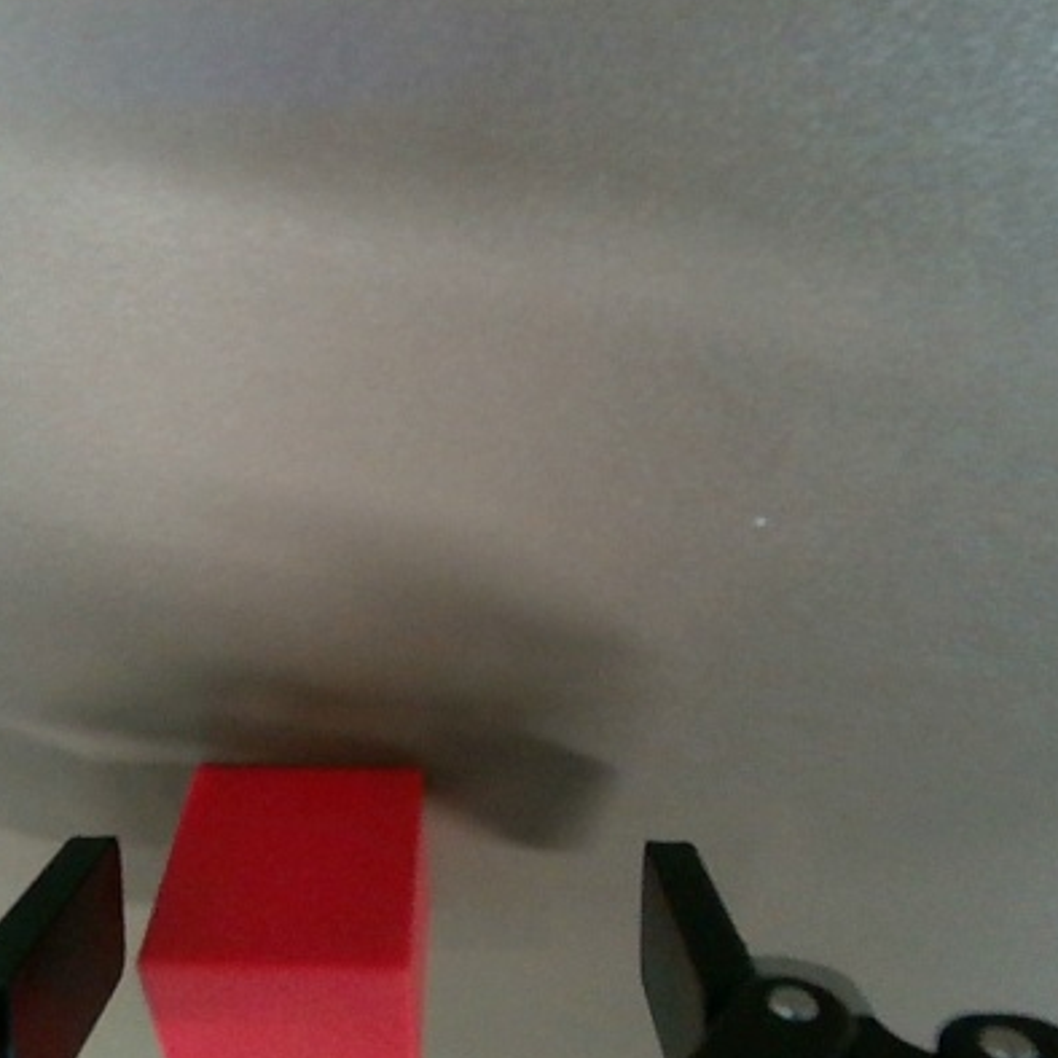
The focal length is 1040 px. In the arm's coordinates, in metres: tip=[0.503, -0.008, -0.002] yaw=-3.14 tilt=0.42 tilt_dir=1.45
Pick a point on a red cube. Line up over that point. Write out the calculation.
Red cube: pixel (285, 938)
Going straight down, the gripper lands at: (380, 920)
Gap right in the image ≈ -0.008 m
Gap up in the image ≈ 0.024 m
Image right, in the arm's axes = (cos(yaw), sin(yaw)) = (cos(-3.14), sin(-3.14)) = (-1.000, -0.002)
Image up, in the arm's axes = (-sin(yaw), cos(yaw)) = (0.002, -1.000)
Move = gap right × image right + gap up × image up = -0.008 × (-1.000, -0.002) + 0.024 × (0.002, -1.000) = (0.008, -0.024) m
New position = tip + move = (0.503, -0.008) + (0.008, -0.024) = (0.511, -0.032) m
Distance to move = √(0.008² + (-0.024)²) = 0.025 m
Already lined up (within 0.02 m)? 0.025 ≥ 0.02, so no
